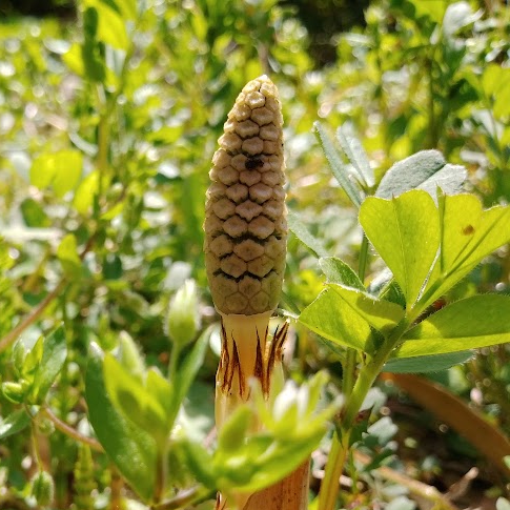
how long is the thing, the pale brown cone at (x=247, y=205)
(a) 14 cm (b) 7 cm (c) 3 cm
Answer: c
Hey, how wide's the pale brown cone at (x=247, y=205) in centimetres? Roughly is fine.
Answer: 1 cm
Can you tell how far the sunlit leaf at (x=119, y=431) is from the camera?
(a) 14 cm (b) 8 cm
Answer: a
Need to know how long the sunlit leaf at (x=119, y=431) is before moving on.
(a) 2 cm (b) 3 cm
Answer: a
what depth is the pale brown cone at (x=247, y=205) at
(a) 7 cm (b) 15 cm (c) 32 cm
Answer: b
